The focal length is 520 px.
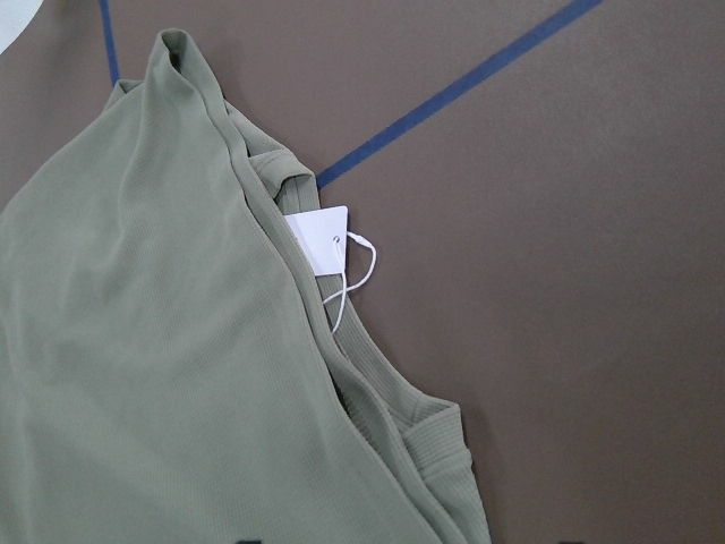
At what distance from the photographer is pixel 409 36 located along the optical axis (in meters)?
0.310

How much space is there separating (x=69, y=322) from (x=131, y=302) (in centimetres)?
6.7

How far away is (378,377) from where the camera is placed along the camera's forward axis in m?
0.264

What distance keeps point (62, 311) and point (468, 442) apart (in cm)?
32.3

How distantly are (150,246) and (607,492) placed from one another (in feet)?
1.028

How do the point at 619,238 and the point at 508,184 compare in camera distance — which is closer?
the point at 619,238

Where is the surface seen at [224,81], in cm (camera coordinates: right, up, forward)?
(-10.2, 13.9, 38.3)

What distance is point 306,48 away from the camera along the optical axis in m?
0.350

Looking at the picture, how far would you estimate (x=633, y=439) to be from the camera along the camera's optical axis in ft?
0.672

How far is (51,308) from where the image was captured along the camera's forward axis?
40.8 cm

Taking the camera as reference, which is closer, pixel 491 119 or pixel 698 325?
pixel 698 325

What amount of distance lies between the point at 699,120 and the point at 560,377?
125mm

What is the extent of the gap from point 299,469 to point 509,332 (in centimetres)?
12.7

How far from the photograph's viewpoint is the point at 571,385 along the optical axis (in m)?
0.221

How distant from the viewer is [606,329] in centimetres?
22.0

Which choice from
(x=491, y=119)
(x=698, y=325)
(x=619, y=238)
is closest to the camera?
(x=698, y=325)

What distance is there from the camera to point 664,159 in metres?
0.226

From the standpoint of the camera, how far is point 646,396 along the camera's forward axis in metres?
0.207

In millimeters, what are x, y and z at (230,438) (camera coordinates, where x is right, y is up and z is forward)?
(-75, -94, 294)

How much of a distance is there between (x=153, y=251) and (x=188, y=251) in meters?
0.035

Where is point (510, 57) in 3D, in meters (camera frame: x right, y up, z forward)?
(0.077, 0.112, 0.275)

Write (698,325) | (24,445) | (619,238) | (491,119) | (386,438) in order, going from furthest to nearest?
(24,445) > (491,119) > (386,438) > (619,238) > (698,325)

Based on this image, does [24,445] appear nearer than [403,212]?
No
